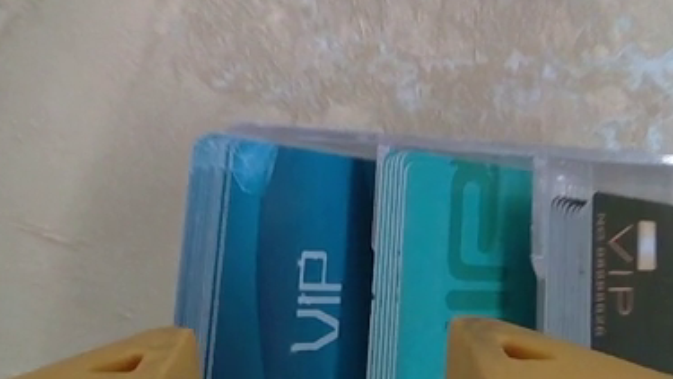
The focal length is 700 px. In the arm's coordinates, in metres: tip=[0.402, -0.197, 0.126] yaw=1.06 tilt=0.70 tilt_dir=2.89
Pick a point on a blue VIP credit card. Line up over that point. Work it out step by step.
Blue VIP credit card: at (279, 216)
Where the gripper would land: (369, 316)
Offset right in the picture ≈ -0.018 m
Offset up in the picture ≈ 0.020 m
Picture right, in the arm's axes = (cos(yaw), sin(yaw)) = (cos(1.06), sin(1.06)) = (0.489, 0.872)
Picture up, in the arm's axes = (-sin(yaw), cos(yaw)) = (-0.872, 0.489)
Move = offset right × picture right + offset up × picture up = -0.018 × (0.489, 0.872) + 0.020 × (-0.872, 0.489) = (-0.026, -0.006) m
New position = tip + move = (0.402, -0.197) + (-0.026, -0.006) = (0.376, -0.203) m
Length of the move = √((-0.026)² + (-0.006)²) = 0.027 m
Lined up to begin with (within 0.02 m)? 0.027 ≥ 0.02, so no
